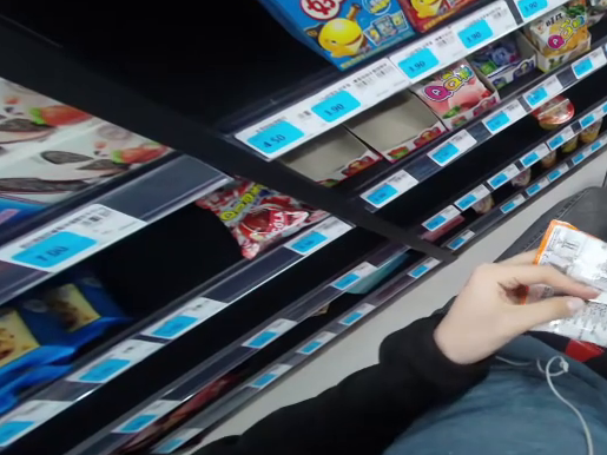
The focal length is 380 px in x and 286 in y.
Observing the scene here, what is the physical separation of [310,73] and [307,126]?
6.5 centimetres

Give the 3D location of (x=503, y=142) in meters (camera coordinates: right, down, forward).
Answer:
(0.375, -0.255, 0.809)

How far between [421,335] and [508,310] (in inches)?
2.65

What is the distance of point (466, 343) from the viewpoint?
0.23 m

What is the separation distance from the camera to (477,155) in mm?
808

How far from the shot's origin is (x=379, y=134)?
0.64 metres

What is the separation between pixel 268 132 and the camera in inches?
17.71

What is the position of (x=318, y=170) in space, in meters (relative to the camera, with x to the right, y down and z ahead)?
(0.012, -0.113, 0.682)

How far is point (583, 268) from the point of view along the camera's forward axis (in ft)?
0.69

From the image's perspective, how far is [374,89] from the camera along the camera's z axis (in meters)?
0.42

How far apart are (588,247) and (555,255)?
0.03 metres

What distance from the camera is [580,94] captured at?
63.9cm

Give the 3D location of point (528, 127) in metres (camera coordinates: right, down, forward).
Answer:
(0.423, -0.303, 0.775)

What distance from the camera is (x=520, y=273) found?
8.83 inches

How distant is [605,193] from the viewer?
44.4 centimetres
